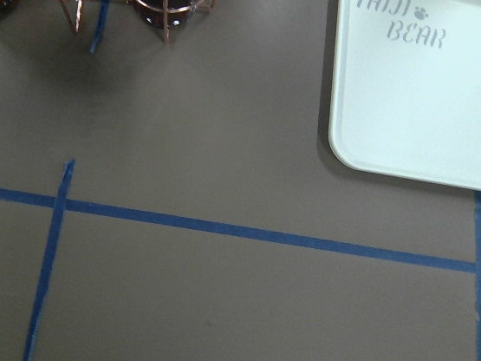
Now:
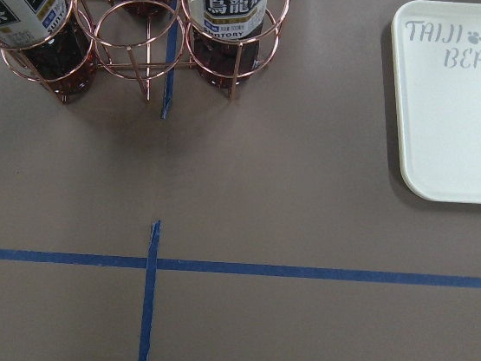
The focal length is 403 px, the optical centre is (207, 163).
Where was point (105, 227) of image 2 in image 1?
[13, 161]
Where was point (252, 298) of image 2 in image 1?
[162, 248]
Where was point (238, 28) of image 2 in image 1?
out of view
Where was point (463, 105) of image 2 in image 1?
[399, 78]
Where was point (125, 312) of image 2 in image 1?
[25, 251]
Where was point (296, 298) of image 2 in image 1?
[207, 252]
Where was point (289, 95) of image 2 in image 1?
[227, 46]
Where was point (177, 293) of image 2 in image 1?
[83, 236]
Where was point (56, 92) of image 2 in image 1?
out of view
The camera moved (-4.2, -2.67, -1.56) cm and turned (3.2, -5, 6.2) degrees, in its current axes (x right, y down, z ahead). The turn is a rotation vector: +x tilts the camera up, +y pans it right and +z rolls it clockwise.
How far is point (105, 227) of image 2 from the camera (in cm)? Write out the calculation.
In image 1: (13, 161)
Lens distortion: small
Without the rotation = (13, 161) rotated by (-3.2, 5, -6.2) degrees = (56, 202)
Parallax in x = 56 - 105 = -49 px
Pixels from centre = 56 - 207 = -151 px
Depth = (focal length · move right - pixels from centre · move ahead) / parallax = (403 · (-4.2) - (-151) · (-1.56)) / (-49) = (-1692.6 - 235.56) / (-49) = -1928.16 / (-49) = 39.4 cm
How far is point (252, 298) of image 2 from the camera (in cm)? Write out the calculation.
In image 1: (162, 248)
Lens distortion: small
Without the rotation = (162, 248) rotated by (-3.2, 5, -6.2) degrees = (208, 274)
Parallax in x = 208 - 252 = -44 px
Pixels from centre = 208 - 207 = 1 px
Depth = (focal length · move right - pixels from centre · move ahead) / parallax = (403 · (-4.2) - 1 · (-1.56)) / (-44) = (-1692.6 - (-1.56)) / (-44) = -1691.04 / (-44) = 38.4 cm
